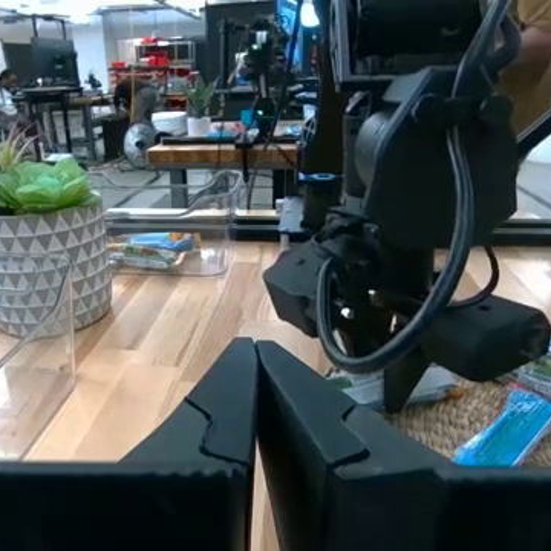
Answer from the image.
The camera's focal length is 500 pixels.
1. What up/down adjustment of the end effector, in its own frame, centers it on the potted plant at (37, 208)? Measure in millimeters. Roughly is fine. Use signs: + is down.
40
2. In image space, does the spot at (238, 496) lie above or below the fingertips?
below
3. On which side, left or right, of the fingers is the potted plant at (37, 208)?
left
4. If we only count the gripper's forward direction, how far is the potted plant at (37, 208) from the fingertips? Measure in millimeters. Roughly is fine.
360
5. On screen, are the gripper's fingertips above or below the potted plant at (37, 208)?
below
